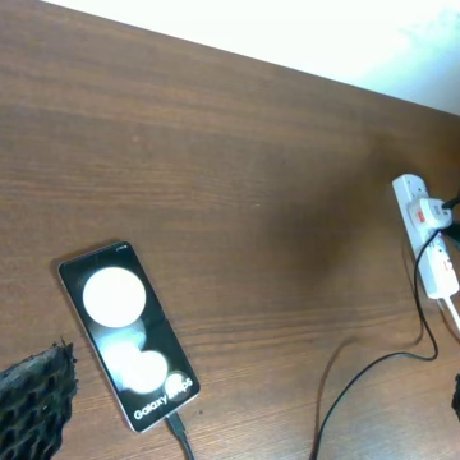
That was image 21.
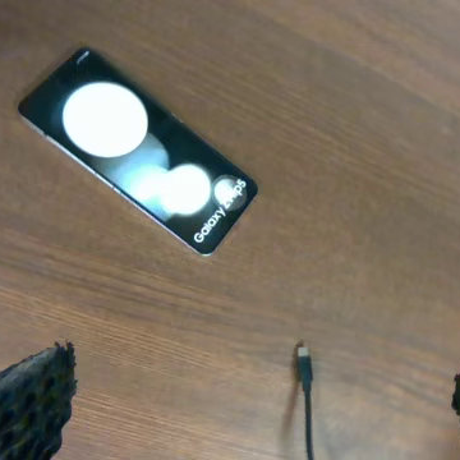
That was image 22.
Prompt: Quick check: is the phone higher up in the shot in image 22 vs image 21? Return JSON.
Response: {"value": "yes"}

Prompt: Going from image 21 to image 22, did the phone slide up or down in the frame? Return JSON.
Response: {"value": "up"}

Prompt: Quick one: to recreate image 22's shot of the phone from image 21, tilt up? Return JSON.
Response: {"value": "no"}

